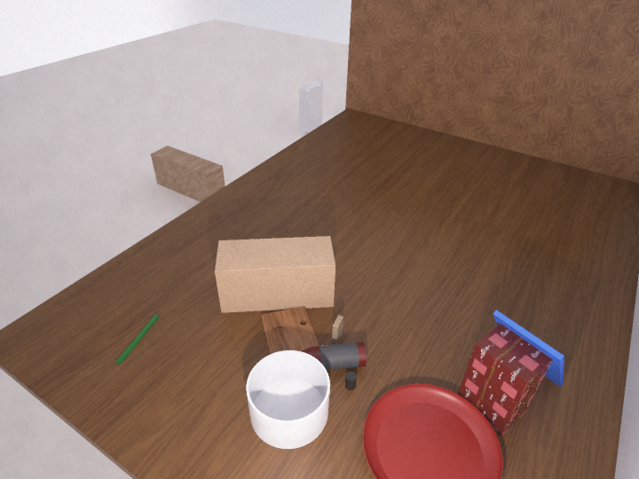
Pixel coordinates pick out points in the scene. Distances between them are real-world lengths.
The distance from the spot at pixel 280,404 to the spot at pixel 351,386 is 13.6 centimetres.
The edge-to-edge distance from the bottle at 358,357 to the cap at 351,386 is 1.9 centimetres.
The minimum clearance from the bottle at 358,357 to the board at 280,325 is 1.1 centimetres.
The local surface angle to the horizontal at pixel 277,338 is 1°.
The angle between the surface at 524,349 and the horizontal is 0°.
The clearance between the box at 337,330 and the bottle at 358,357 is 2.1 centimetres.
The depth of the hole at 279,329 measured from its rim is 0.4 centimetres.
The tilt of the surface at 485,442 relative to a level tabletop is 29°.
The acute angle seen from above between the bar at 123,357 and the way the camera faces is 18°.
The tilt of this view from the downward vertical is 52°.
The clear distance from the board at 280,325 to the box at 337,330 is 2.9 centimetres.
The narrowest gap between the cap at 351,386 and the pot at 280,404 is 4.5 centimetres.
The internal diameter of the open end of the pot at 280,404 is 13.5 centimetres.
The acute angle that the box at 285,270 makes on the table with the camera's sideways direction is 5°.
